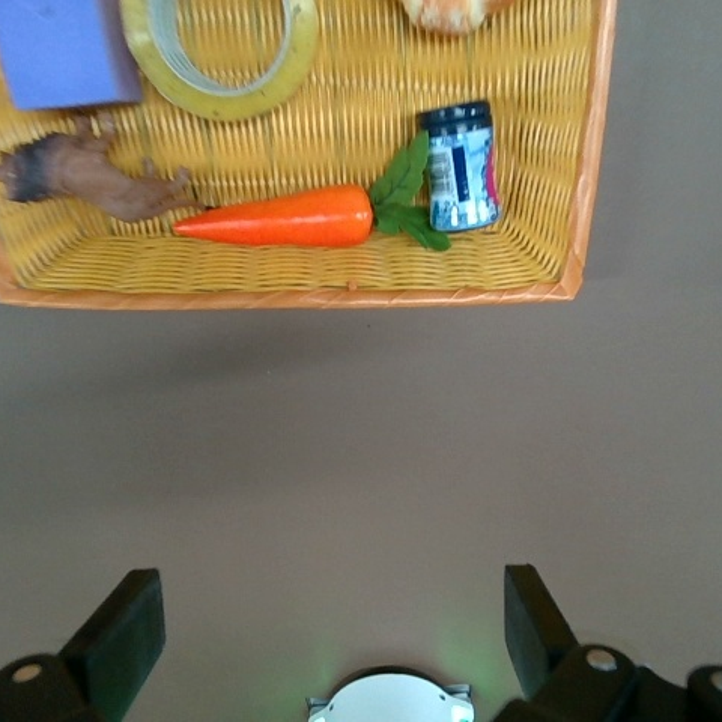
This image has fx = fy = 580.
If the orange carrot at column 331, row 217 were picked up and set down at the yellow tray at column 539, row 60, it would have traveled across the image to the right.
As seen in the photo, from the gripper the small can at column 465, row 203 is off to the right.
The translation of the tape at column 151, row 29 that puts it where the orange carrot at column 331, row 217 is, in camera coordinates, is 10.1 centimeters to the right, 9.5 centimeters down and 5.9 centimeters forward.
